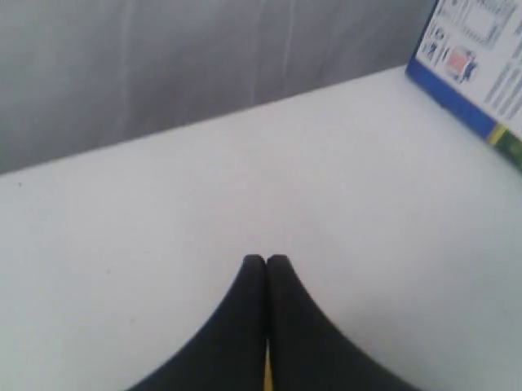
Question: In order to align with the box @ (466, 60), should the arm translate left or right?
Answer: right

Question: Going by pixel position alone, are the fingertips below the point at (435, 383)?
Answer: no

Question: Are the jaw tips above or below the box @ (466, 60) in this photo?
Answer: below

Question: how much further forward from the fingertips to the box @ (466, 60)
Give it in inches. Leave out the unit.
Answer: 8.1

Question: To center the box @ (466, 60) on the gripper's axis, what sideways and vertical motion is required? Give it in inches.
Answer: right: 5.9; up: 1.9

